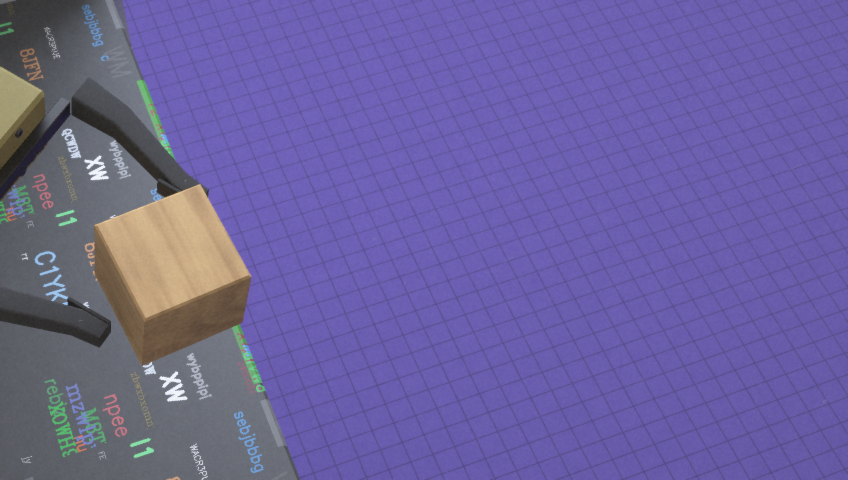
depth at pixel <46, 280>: 99.3 centimetres
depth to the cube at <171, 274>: 73.5 centimetres
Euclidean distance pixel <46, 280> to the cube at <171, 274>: 28.6 centimetres
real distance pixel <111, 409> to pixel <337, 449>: 72.6 centimetres
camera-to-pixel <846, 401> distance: 169.3 centimetres
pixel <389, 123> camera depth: 191.5 centimetres
